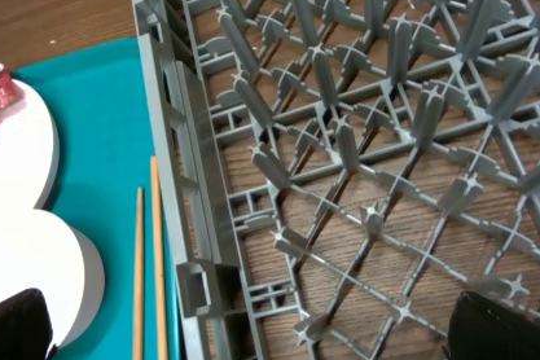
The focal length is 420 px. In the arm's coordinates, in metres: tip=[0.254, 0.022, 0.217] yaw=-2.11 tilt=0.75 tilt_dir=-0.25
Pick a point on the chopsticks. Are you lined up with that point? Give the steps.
Chopsticks: at (159, 277)
Where the gripper would land, going straight down: (331, 292)
Gap right in the image ≈ -0.136 m
Gap up in the image ≈ 0.011 m
Image right, in the arm's axes = (cos(yaw), sin(yaw)) = (cos(-2.11), sin(-2.11)) = (-0.513, -0.858)
Image up, in the arm's axes = (-sin(yaw), cos(yaw)) = (0.858, -0.513)
Move = gap right · image right + gap up · image up = -0.136 · (-0.513, -0.858) + 0.011 · (0.858, -0.513) = (0.079, 0.111) m
Target = tip + move = (0.254, 0.022) + (0.079, 0.111) = (0.333, 0.133) m
Length of the move = √(0.079² + 0.111²) = 0.136 m
Lined up (within 0.02 m)? 0.136 ≥ 0.02, so no
